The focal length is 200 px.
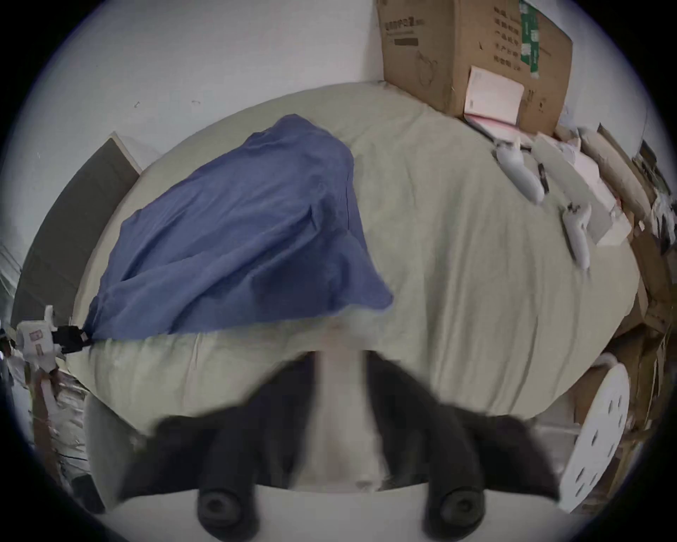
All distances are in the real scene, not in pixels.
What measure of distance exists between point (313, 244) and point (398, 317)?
0.339 feet

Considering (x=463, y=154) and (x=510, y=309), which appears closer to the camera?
(x=510, y=309)

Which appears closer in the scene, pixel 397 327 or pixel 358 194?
pixel 397 327

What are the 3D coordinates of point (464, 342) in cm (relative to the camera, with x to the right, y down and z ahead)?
(11.1, 6.2, 14.7)

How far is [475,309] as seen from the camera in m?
0.158

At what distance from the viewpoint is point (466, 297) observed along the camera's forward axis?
0.541 feet

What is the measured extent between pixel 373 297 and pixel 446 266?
0.084 m

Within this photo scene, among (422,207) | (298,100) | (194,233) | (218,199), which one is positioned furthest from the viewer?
(298,100)

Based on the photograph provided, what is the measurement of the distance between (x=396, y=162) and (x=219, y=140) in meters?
0.576

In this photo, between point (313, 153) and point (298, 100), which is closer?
point (313, 153)

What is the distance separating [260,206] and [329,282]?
0.505 feet

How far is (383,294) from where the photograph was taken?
0.172 m

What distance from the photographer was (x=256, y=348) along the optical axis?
6.66 inches

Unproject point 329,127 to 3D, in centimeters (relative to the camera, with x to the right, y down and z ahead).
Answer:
(-1.9, -31.5, 36.5)

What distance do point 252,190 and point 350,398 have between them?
293 mm

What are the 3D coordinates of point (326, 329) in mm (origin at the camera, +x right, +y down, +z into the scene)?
(-10, 49, 163)

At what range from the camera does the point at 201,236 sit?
24.6cm

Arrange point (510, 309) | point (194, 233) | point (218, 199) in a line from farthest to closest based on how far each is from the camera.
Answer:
point (218, 199) → point (194, 233) → point (510, 309)

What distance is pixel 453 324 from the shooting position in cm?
15.6

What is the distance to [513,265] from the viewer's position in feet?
0.558

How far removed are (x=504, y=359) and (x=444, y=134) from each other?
0.410 m

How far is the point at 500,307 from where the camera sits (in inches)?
6.05

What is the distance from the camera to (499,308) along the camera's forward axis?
154 mm
